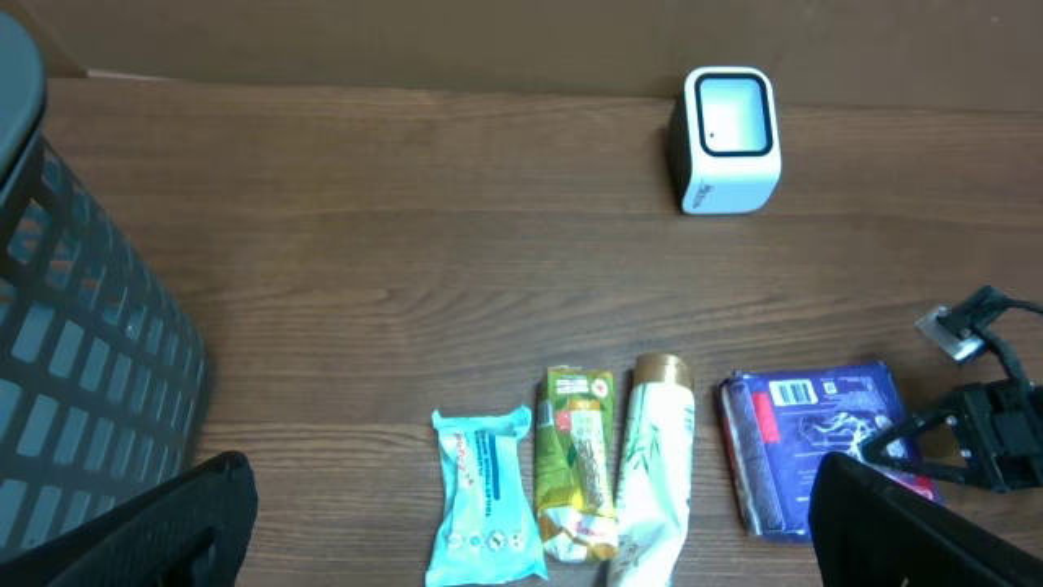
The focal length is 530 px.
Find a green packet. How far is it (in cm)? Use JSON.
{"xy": [577, 393], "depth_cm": 39.8}
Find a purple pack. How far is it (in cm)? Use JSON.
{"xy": [799, 414], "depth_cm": 39.4}
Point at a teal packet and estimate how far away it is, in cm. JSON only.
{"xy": [486, 553], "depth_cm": 36.6}
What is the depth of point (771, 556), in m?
0.402
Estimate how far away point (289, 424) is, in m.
0.420
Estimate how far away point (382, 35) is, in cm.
54.6
